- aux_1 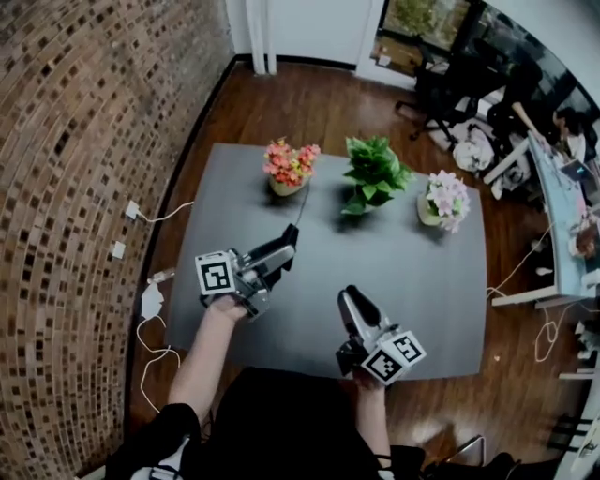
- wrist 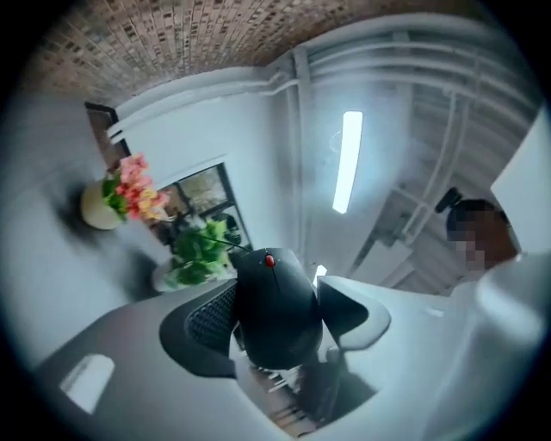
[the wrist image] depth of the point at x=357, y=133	1.03 m
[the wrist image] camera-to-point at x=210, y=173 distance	2.12 m
